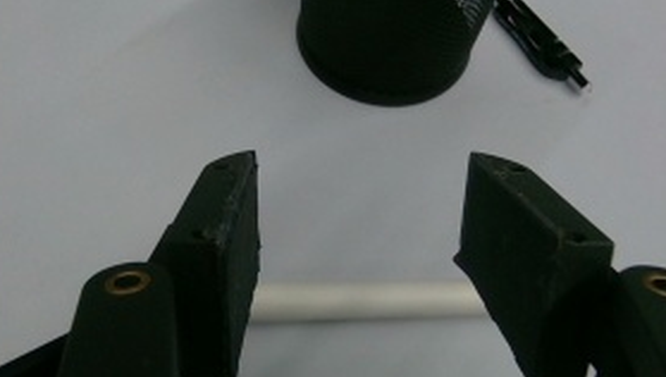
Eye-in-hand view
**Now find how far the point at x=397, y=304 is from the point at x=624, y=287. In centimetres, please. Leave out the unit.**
11.7

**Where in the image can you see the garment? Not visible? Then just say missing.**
missing

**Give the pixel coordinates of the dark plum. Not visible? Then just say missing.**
missing

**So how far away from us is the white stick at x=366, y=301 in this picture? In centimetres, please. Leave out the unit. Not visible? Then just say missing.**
18.1

